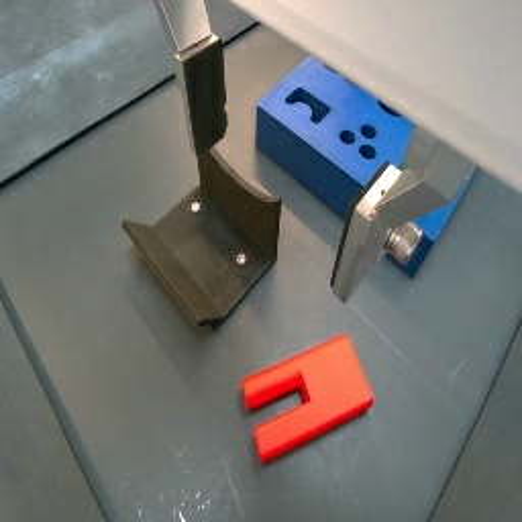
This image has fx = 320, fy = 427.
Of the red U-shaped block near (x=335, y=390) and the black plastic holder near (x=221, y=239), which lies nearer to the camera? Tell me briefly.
Closer: the red U-shaped block
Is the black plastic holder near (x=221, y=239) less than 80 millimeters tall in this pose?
yes
